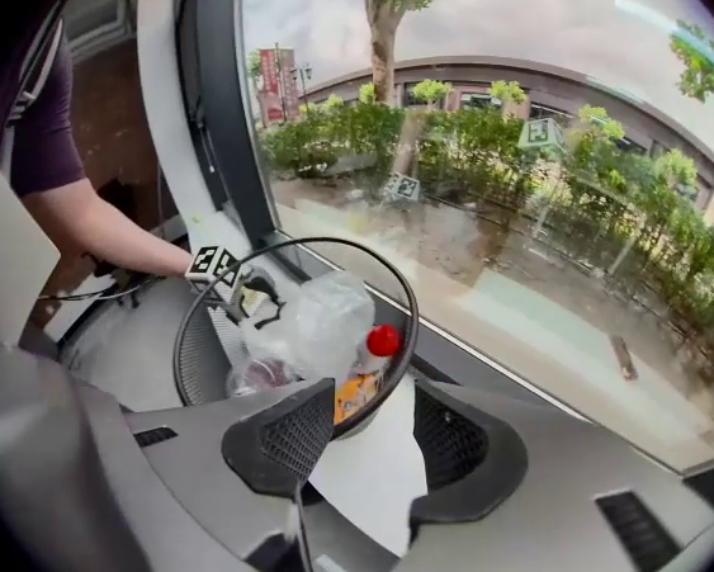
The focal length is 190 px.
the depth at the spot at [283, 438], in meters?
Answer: Around 0.065 m.
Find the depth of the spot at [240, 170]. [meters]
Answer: The camera is 0.551 m from the spot at [240, 170].
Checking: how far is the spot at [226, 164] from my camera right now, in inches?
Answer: Depth: 20.0 in.
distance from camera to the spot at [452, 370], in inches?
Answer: Depth: 11.2 in.
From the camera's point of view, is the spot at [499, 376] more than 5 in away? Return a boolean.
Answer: true
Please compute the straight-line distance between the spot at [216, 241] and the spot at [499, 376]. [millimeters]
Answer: roughly 1171 mm
